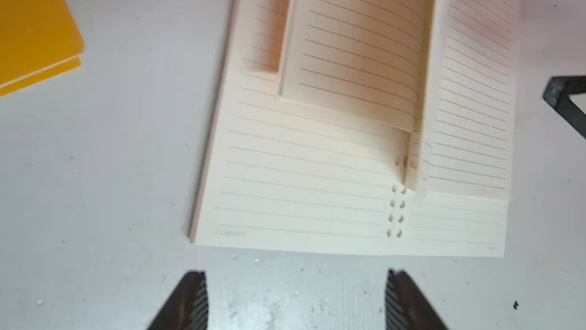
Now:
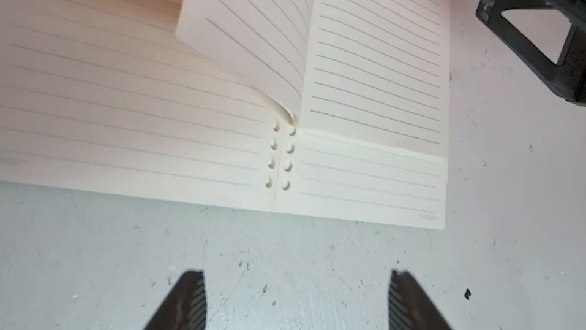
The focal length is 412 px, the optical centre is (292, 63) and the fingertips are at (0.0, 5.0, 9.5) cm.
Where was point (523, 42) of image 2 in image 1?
out of view
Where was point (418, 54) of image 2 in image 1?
[492, 114]
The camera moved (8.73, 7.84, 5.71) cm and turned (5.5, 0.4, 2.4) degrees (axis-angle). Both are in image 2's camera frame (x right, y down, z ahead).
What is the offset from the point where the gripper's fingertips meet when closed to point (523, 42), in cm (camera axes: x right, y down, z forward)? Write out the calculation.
Match in image 1: out of view, so can't triangulate
Estimated depth ≈ 26.3 cm
Right of the camera = (x − centre x) × depth ÷ focal length = (523 − 292) × 26.3 ÷ 412 = 14.7 cm
Down from the camera = (y − centre y) × depth ÷ focal length = (42 − 63) × 26.3 ÷ 412 = -1.3 cm
From the fingertips = (right, down, depth) − fingertips = (14.7, -1.3, 26.3) − (0.0, 5.0, 9.5) = (14.7, -6.3, 16.8) cm
Between the fingers? no
